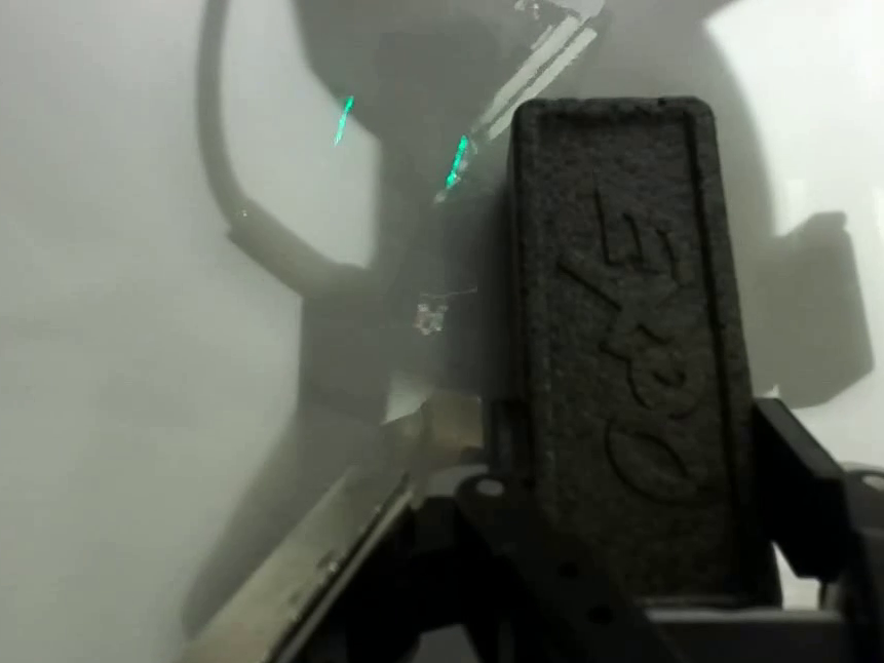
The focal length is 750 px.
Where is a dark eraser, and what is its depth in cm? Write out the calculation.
Pixel: (630, 362)
Opposite edges: (597, 101), (659, 595)
Size in the image = √((659 − 597)² + (595 − 101)²) = 498 px
Physical size ≈ 10.7 cm
Distance = focal length × physical size ÷ size in the image = 750 × 10.7 ÷ 498 = 16.1 cm
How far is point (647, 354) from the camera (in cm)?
15.5
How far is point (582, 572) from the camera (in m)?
0.10
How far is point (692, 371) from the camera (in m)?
0.15
